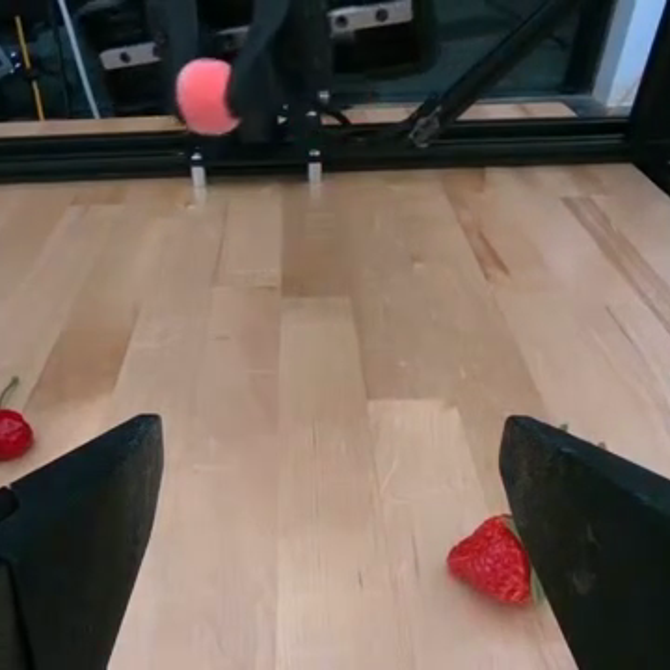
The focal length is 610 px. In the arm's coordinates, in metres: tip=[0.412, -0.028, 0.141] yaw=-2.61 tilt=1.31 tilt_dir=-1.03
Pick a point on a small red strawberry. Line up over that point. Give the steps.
Small red strawberry: at (488, 559)
Going straight down, the gripper lands: below the image
Offset right in the image ≈ 0.065 m
Offset up in the image ≈ 0.061 m
Image right, in the arm's axes = (cos(yaw), sin(yaw)) = (cos(-2.61), sin(-2.61)) = (-0.862, -0.507)
Image up, in the arm's axes = (-sin(yaw), cos(yaw)) = (0.507, -0.862)
Move = offset right * image right + offset up * image up = 0.065 * (-0.862, -0.507) + 0.061 * (0.507, -0.862) = (-0.025, -0.086) m
Goal = tip + move = (0.412, -0.028) + (-0.025, -0.086) = (0.387, -0.114) m
Distance to move = sqrt((-0.025)^2 + (-0.086)^2) = 0.090 m
Lined up before the move (within 0.02 m)? 0.090 >= 0.02, so no
